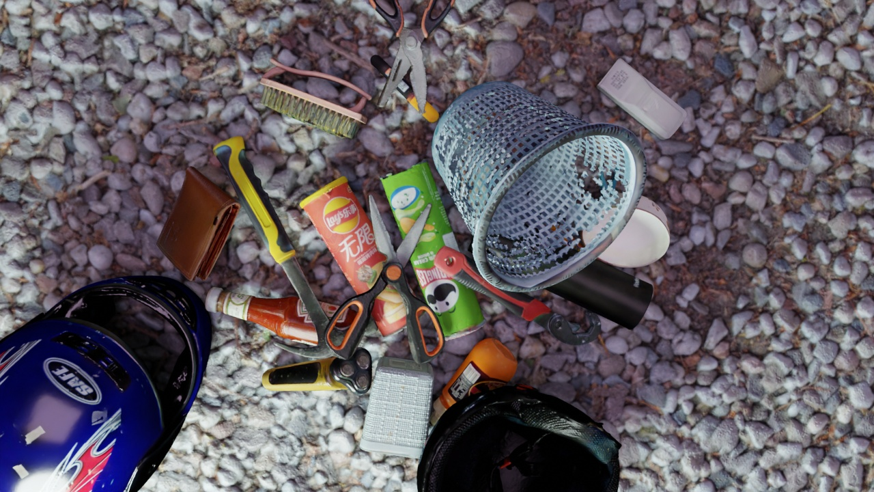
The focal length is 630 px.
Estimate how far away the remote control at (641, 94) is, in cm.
85.7
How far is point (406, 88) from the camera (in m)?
0.847
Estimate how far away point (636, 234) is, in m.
0.811
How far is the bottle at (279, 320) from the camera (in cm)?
85.5
